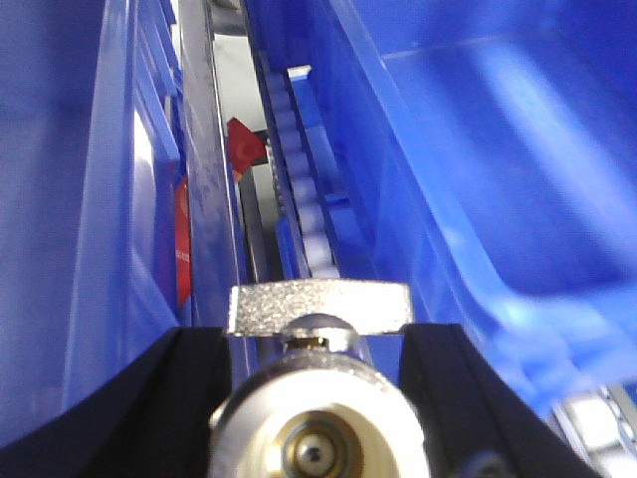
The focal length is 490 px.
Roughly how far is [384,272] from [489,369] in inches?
10.61

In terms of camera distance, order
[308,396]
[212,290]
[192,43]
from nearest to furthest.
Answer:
1. [308,396]
2. [212,290]
3. [192,43]

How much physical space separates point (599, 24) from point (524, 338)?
0.523m

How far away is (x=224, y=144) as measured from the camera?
467 millimetres

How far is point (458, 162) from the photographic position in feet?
1.588

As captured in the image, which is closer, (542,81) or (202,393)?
(202,393)

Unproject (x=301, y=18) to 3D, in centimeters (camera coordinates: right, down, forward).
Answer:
(-0.5, -20.9, 52.0)

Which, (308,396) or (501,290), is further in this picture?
(501,290)

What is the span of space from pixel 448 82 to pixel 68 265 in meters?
0.431

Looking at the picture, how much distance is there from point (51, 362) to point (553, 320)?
12.57 inches

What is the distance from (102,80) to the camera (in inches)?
10.48

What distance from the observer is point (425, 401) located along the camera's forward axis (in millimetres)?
85

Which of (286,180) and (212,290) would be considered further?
(286,180)

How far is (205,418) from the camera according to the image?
8.4 cm

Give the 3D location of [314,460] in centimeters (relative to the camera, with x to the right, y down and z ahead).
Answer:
(0.1, 4.1, 8.3)

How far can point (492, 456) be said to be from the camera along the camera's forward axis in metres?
0.069

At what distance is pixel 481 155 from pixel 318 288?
1.357ft

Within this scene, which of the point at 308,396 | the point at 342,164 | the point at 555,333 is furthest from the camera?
the point at 342,164

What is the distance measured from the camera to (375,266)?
389 mm

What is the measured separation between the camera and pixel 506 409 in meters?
0.079

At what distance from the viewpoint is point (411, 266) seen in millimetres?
280

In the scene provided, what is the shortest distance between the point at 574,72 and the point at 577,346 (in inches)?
19.03

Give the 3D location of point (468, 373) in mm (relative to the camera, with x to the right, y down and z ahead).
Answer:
(29, 28, 89)
